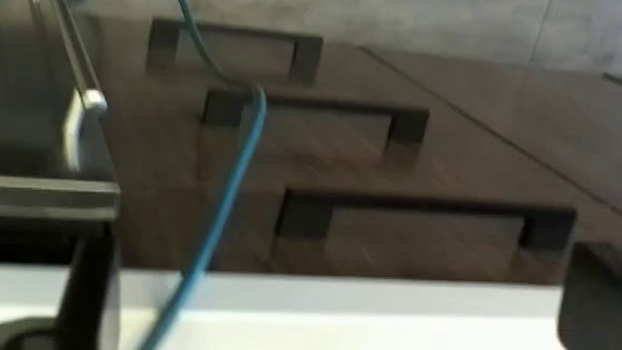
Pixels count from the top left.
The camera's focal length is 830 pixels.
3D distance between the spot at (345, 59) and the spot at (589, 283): 40.5 inches
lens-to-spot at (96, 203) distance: 16.6 inches
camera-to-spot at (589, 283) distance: 6.2 inches
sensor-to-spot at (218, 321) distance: 16.1 inches
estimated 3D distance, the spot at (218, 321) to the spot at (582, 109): 33.7 inches
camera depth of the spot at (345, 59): 46.1 inches
